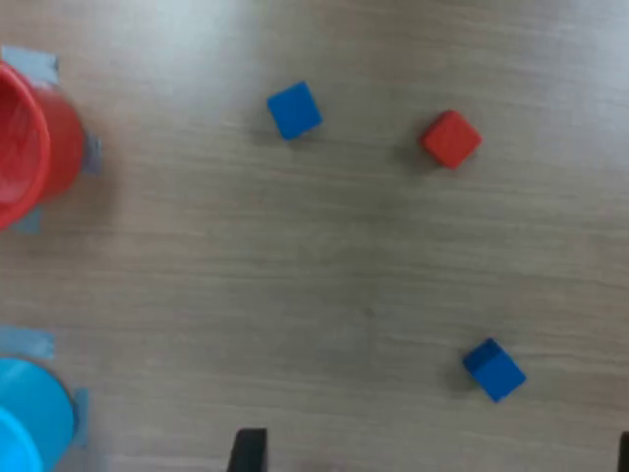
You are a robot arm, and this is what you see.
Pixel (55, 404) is 27 mm above the work surface.
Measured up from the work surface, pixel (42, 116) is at 75 mm.
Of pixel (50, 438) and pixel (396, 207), pixel (396, 207) is lower.
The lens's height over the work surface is 380 mm.
